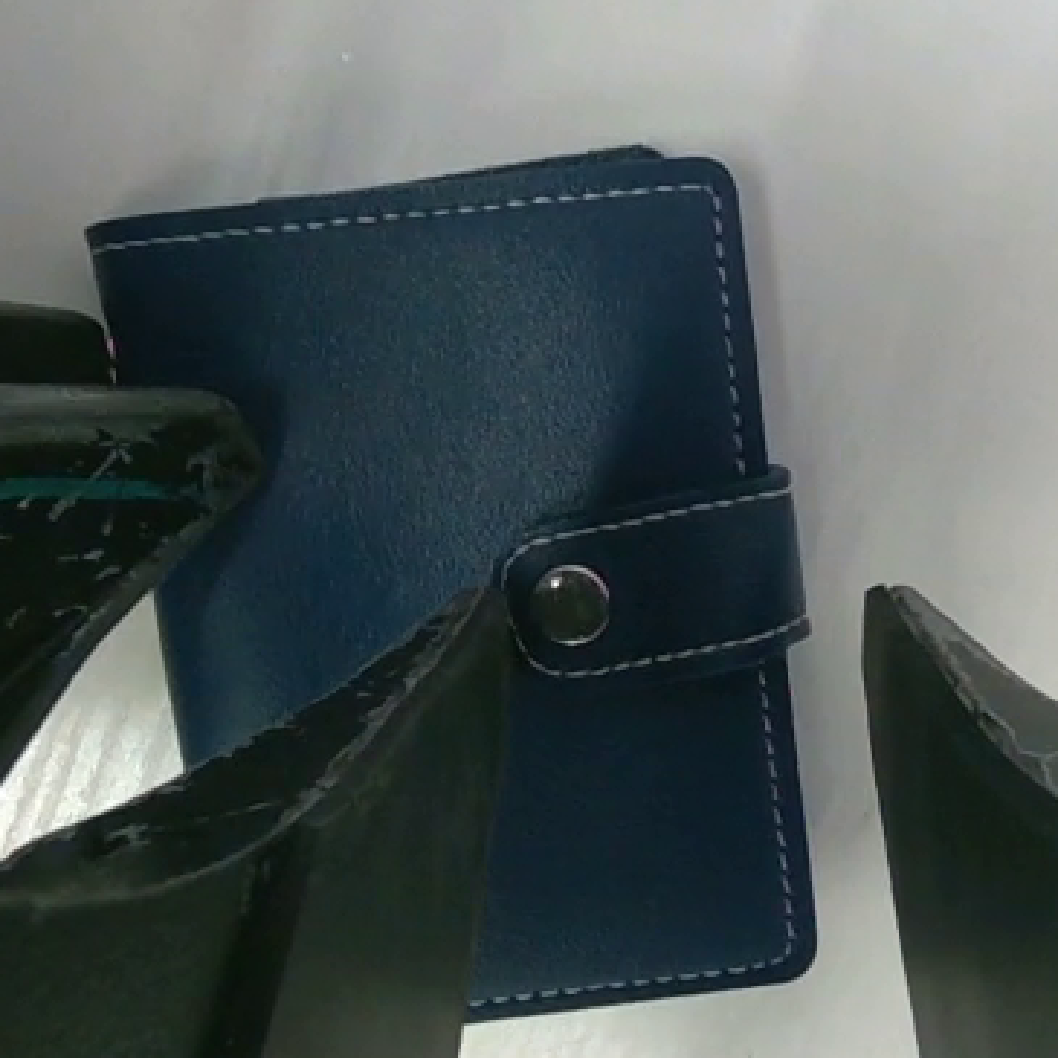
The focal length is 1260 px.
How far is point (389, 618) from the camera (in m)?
0.160
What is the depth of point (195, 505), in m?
0.147
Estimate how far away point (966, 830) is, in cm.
9.4
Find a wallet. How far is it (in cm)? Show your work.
Pixel: (468, 334)
Edge pixels: (162, 640), (796, 551)
Size in the image = √((796 - 162)² + (640 - 551)²) = 640 px
Real size ≈ 8.2 cm
Depth = focal length · real size / size in the image = 1260 · 8.2 / 640 = 16.1 cm
